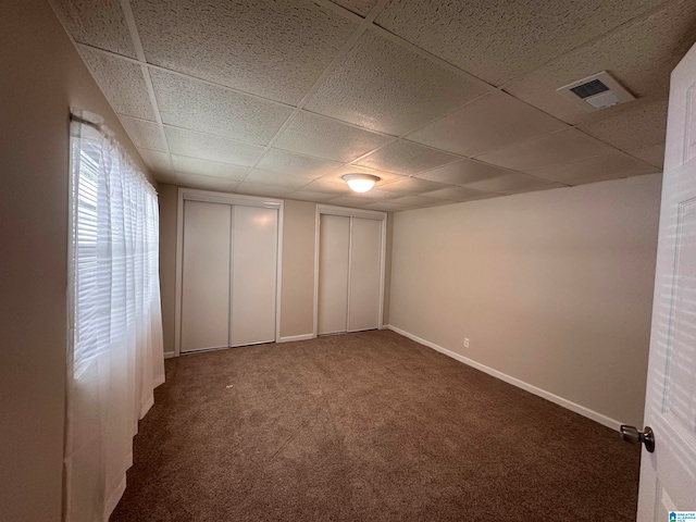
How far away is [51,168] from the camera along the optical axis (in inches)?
37.9

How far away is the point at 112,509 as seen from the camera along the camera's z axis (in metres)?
1.48

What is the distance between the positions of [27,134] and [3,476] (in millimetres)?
989

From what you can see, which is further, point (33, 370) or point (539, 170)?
point (539, 170)

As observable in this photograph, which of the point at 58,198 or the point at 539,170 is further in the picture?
the point at 539,170

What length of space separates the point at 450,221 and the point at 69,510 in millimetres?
4267

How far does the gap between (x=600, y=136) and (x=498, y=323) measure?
2318 mm

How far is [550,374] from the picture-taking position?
282 centimetres

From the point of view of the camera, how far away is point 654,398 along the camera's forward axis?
812 mm

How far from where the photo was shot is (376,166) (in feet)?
7.82

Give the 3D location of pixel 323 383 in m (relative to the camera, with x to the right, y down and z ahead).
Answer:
(-0.28, 1.39, 3.02)

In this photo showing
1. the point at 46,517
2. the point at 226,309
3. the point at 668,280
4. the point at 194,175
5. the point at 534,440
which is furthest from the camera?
the point at 226,309

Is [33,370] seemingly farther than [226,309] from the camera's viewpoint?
No

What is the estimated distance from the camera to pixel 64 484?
1076 mm

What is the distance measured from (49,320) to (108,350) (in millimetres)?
552

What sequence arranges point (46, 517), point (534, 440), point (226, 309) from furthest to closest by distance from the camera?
point (226, 309)
point (534, 440)
point (46, 517)

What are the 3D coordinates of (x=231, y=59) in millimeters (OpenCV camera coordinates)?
(-473, -817, 1074)

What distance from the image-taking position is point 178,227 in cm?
353

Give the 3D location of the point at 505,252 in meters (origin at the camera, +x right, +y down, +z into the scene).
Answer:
(1.93, -0.10, 3.26)

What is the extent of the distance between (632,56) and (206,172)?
3129 mm

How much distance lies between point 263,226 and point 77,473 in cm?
330

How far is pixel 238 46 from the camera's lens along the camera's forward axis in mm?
1003

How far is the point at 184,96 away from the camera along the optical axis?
53.6 inches
